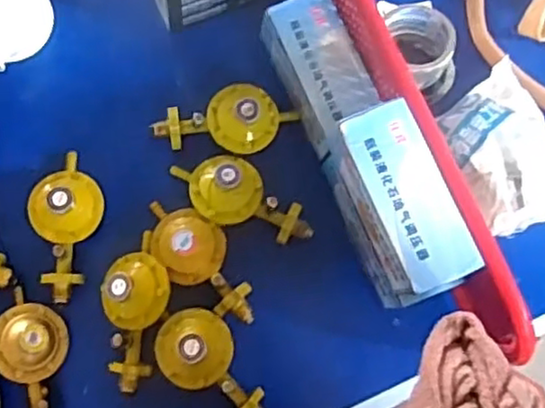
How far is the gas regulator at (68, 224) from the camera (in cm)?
76.0
